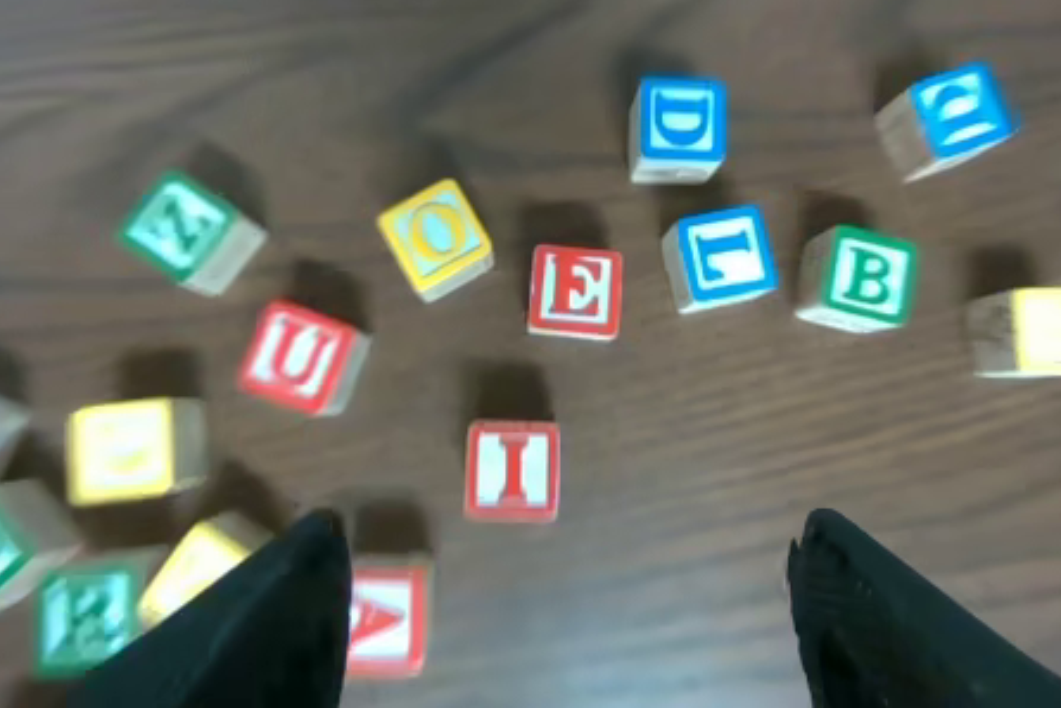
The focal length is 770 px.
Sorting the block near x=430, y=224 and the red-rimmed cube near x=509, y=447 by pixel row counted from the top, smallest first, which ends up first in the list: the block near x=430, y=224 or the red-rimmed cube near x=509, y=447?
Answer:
the block
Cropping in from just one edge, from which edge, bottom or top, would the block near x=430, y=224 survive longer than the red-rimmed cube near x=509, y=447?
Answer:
bottom
